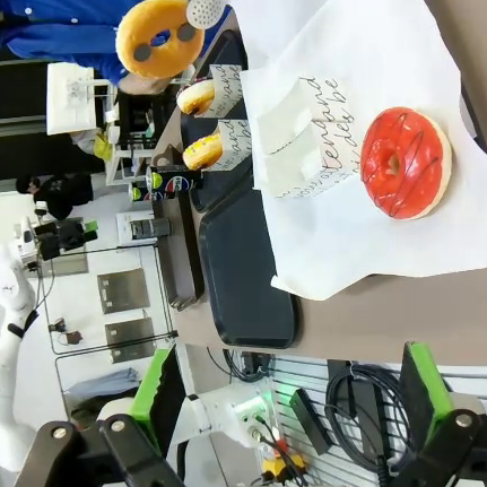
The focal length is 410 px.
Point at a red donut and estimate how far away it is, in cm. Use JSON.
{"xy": [405, 162], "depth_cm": 31.7}
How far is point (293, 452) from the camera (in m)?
0.947
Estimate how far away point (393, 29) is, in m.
0.342
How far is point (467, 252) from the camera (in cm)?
29.0
